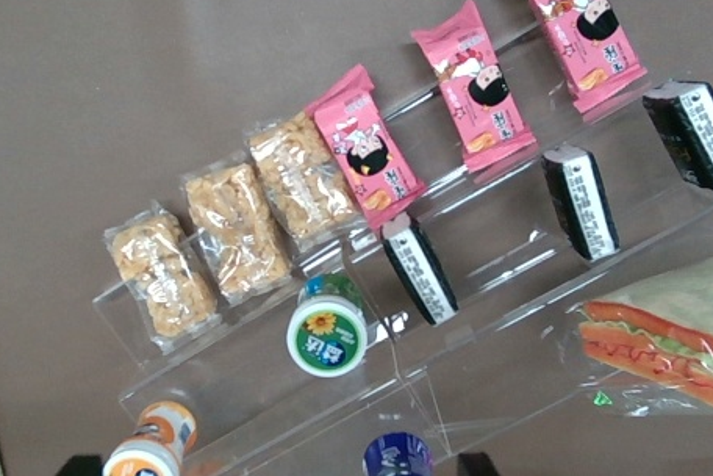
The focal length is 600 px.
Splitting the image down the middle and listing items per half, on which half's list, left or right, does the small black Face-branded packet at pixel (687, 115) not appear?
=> left
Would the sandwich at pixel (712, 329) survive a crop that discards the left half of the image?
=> yes
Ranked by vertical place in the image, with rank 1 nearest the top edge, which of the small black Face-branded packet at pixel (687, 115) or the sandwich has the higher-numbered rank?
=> the sandwich
